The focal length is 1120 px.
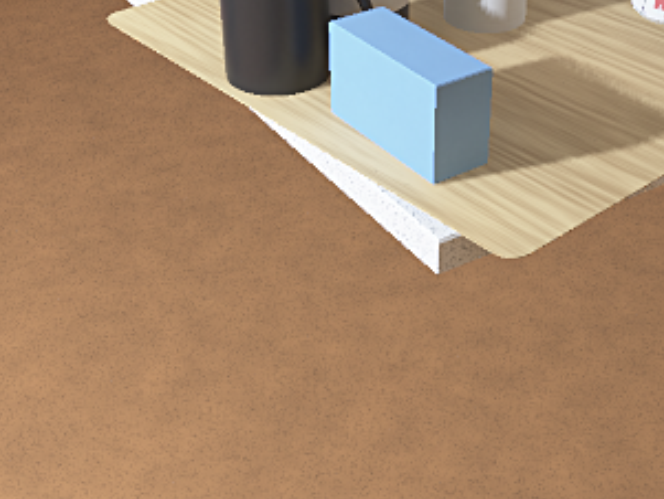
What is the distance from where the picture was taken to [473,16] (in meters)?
0.985

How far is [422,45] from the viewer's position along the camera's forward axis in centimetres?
79.4

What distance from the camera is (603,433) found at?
4.852 feet

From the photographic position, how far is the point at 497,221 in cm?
74.9

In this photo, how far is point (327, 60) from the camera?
0.916 metres

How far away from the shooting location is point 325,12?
2.917ft

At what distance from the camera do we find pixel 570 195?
0.773 m
